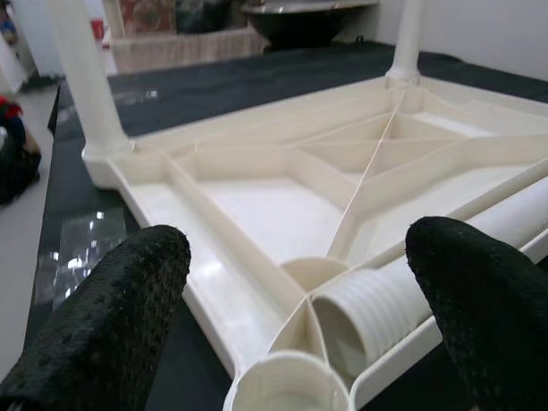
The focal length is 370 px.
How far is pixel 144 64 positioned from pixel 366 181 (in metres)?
1.051

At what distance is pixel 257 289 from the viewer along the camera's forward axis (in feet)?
0.770

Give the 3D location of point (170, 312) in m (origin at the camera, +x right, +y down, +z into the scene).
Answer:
(-0.025, 0.026, 0.089)

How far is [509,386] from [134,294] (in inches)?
2.75

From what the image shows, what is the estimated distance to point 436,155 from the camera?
14.19 inches

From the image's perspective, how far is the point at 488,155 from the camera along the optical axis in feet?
1.224

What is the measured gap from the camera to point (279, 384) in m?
0.169

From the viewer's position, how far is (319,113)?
0.476 m

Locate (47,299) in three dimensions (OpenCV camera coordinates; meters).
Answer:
(-0.157, 0.066, 0.253)

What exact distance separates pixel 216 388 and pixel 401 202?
0.726 feet

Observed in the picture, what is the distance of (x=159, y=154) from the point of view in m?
0.366

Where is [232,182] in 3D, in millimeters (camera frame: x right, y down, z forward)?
(-41, -23, 365)

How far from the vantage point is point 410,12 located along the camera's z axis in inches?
20.74

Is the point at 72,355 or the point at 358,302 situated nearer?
the point at 72,355

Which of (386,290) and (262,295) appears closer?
(386,290)

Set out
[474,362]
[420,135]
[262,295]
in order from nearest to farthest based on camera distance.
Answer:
[474,362], [262,295], [420,135]

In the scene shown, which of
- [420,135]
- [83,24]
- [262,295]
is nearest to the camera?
[262,295]

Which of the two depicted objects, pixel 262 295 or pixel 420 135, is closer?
pixel 262 295

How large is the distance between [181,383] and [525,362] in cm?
17.1

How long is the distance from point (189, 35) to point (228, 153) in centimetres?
93.6

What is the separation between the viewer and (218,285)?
239 mm

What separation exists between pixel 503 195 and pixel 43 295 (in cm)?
35.3

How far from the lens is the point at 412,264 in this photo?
0.324ft
